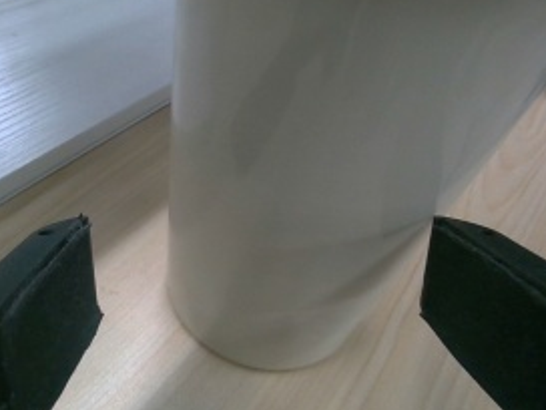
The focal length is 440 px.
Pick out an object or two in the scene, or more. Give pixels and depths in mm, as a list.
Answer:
- tumbler (312, 153): 92 mm

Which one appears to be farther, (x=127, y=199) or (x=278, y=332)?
(x=127, y=199)

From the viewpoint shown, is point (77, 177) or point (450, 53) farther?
point (77, 177)

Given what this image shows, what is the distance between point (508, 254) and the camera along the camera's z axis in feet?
0.267

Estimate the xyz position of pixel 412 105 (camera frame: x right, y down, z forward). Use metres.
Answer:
(0.025, -0.018, 0.084)

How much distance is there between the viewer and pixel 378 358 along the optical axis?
0.169m

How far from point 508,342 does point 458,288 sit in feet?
0.044

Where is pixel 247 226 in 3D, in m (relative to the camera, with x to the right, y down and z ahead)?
(-0.007, 0.005, 0.110)

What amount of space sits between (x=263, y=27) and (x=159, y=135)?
164 mm

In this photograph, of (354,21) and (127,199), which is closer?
(354,21)

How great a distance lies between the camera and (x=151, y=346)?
0.151 metres

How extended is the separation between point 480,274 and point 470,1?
4.5 centimetres

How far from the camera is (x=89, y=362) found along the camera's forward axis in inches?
5.60

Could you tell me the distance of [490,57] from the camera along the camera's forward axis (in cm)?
8.0

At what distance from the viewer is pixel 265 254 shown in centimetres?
11.4

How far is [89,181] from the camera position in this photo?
7.78 inches

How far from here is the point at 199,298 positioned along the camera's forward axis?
141 millimetres

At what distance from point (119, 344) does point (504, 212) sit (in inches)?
7.97
